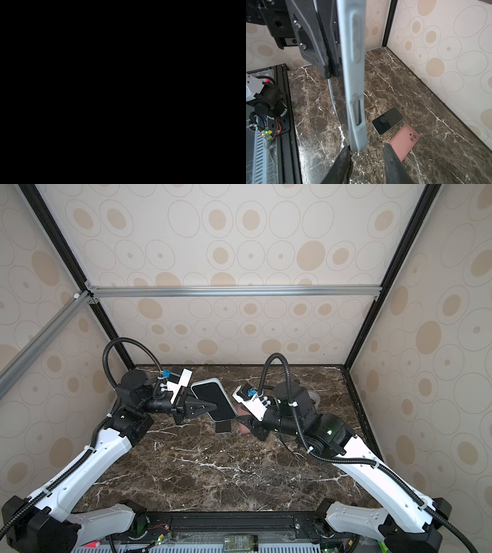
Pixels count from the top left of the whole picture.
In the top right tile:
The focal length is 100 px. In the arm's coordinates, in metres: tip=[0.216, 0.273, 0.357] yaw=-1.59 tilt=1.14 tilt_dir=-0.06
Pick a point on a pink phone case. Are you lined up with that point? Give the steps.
Pink phone case: at (404, 142)
Where the gripper would land if lowered straight down: (366, 149)
Error right in the picture ≈ 0.192 m
Error up in the picture ≈ 0.092 m
Picture right, in the arm's axes = (cos(yaw), sin(yaw)) = (cos(-1.59), sin(-1.59)) = (-0.019, -1.000)
Picture up, in the arm's axes = (-sin(yaw), cos(yaw)) = (1.000, -0.019)
Move = error right * picture right + error up * picture up = 0.192 * (-0.019, -1.000) + 0.092 * (1.000, -0.019) = (0.088, -0.194) m
Goal = tip + move = (0.216, 0.273) + (0.088, -0.194) = (0.304, 0.079) m
Distance to move = sqrt(0.088^2 + (-0.194)^2) = 0.213 m
Lined up (within 0.02 m)? 0.213 >= 0.02, so no
